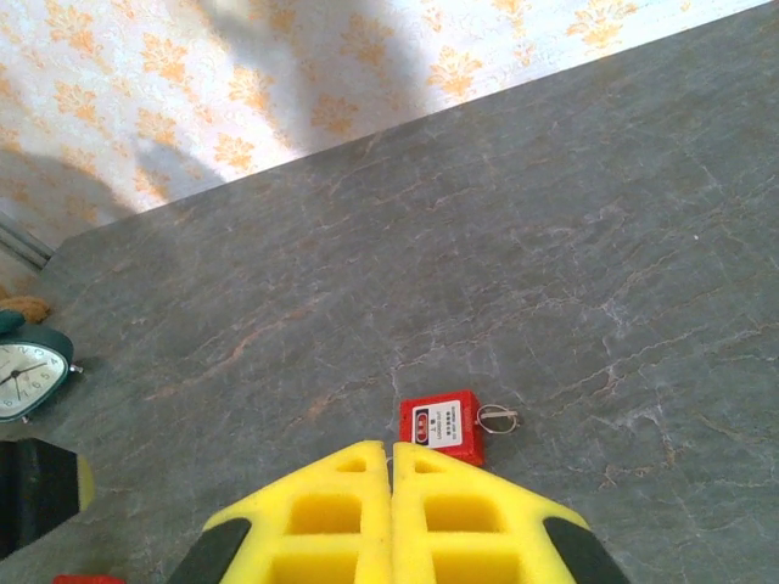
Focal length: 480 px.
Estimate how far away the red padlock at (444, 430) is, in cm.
28.2
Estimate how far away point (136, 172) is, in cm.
63.1
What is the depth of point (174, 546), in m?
0.317
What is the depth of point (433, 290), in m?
0.365
